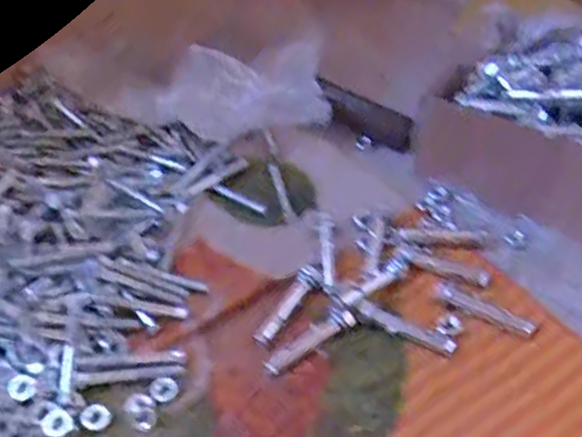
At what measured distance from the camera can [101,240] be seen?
381mm

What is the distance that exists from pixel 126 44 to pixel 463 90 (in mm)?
302

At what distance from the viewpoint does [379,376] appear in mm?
330

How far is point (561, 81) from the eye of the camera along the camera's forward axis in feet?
1.27

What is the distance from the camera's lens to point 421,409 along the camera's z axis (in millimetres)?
320

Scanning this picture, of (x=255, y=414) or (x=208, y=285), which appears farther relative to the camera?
(x=208, y=285)

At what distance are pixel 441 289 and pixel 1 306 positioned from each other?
25.5 cm

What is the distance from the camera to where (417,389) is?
1.071ft

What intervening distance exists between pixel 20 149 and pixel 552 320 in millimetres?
386

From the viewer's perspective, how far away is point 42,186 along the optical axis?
16.38 inches

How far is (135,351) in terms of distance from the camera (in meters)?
0.34

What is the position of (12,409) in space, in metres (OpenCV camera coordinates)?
(-0.147, 0.101, 0.321)

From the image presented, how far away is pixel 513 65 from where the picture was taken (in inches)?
16.37

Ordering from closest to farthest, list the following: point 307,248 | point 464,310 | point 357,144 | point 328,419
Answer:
point 328,419, point 464,310, point 307,248, point 357,144

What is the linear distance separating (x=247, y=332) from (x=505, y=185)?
19.1 cm

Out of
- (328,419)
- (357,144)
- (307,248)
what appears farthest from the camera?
(357,144)

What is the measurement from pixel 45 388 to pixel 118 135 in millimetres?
206

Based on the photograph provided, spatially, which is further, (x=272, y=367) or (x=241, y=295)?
(x=241, y=295)

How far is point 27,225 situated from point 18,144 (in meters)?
0.11

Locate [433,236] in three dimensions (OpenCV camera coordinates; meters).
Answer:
(0.091, 0.012, 0.390)

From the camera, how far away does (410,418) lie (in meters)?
0.32

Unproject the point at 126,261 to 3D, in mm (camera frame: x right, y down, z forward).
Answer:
(-101, 26, 374)

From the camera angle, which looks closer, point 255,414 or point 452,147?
point 255,414
